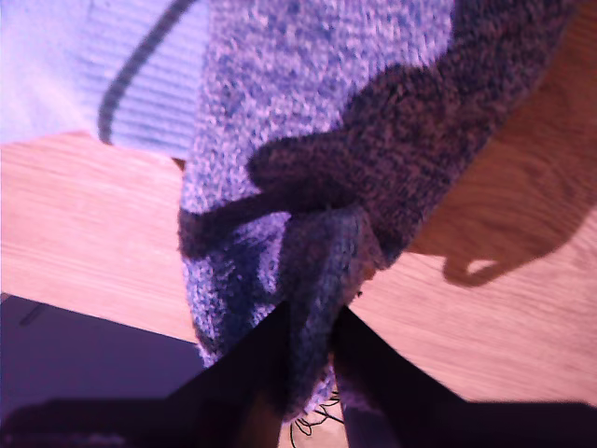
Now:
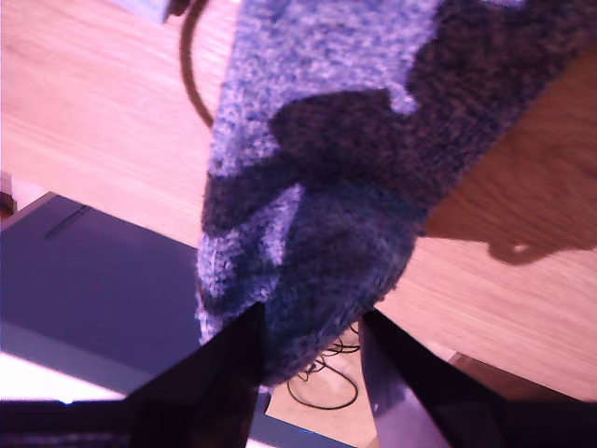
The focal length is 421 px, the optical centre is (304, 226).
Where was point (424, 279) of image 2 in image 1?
hidden
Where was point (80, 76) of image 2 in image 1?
[24, 189]
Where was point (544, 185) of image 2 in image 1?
[455, 240]
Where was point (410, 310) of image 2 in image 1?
hidden
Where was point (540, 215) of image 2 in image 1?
[458, 266]
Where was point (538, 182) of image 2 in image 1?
[449, 238]
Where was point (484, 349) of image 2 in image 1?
hidden
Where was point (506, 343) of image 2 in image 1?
[458, 385]
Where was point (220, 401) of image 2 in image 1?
on the gripper
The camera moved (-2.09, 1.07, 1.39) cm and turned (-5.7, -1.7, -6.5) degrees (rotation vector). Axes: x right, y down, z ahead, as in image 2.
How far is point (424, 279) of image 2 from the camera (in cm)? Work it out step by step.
Match in image 1: hidden, so can't triangulate
Depth by eye ≈ 18.3 cm
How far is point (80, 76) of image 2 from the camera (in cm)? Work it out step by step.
Match in image 1: (24, 189)
Lens distortion: small
Without the rotation = (24, 189) rotated by (5.7, 1.7, 6.5) degrees = (45, 117)
Disparity in y = 117 - 76 = 41 px
Pixels from centre = 117 - 226 = -109 px
Depth = (focal length × move down - pixels from centre × move ahead) / disparity = (421 × 1.07 - (-109) × 1.39) / 41 = (450.47 - (-151.51)) / 41 = 601.98 / 41 = 14.7 cm
